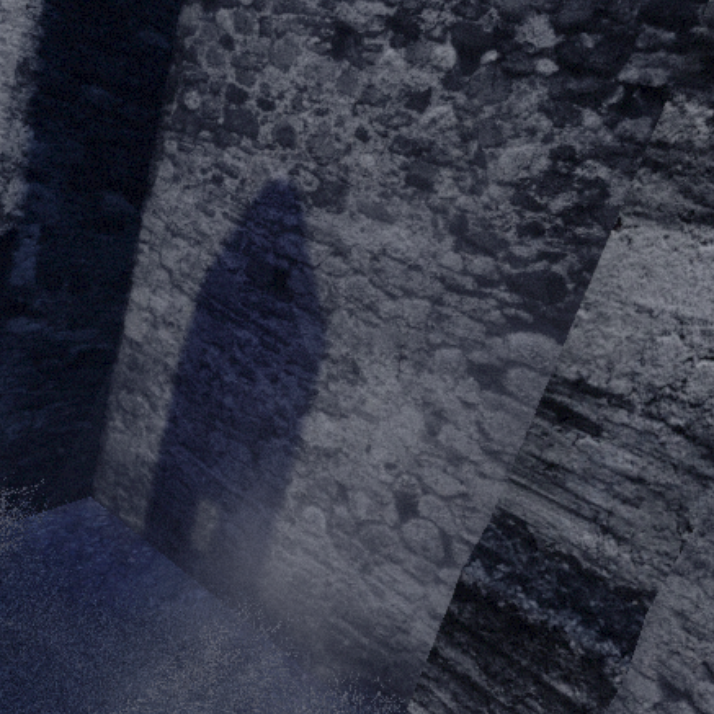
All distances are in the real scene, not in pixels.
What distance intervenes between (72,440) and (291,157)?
3183 millimetres

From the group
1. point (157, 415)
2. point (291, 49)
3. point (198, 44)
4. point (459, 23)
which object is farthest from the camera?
point (157, 415)

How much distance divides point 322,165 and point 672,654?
3.54 m

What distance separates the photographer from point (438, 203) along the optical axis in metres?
3.11

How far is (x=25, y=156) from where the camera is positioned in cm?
370

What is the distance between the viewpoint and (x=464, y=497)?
3188 millimetres

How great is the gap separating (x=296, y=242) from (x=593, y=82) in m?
2.06

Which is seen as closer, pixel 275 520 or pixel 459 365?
pixel 459 365

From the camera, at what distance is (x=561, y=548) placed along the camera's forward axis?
183 cm

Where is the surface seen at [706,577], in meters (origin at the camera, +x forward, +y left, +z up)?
(2.50, -1.79, -1.13)

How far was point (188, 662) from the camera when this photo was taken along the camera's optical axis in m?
3.50

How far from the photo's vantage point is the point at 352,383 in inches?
140

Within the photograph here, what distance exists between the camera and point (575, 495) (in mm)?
1789

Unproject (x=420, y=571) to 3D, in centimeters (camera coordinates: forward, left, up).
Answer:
(340, -43, -141)

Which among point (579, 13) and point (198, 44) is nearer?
point (579, 13)

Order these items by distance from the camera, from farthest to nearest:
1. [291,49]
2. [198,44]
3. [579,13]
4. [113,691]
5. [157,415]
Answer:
1. [157,415]
2. [198,44]
3. [291,49]
4. [113,691]
5. [579,13]

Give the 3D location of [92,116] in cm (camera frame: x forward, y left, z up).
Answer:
(392, 185, 170)

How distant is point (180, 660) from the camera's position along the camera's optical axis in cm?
355

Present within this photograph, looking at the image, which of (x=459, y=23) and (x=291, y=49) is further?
(x=291, y=49)

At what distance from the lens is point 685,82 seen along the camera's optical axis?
1505 mm

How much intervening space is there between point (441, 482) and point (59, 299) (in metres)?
3.24

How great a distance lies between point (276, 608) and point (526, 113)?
3861 mm

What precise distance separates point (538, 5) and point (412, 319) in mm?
1830
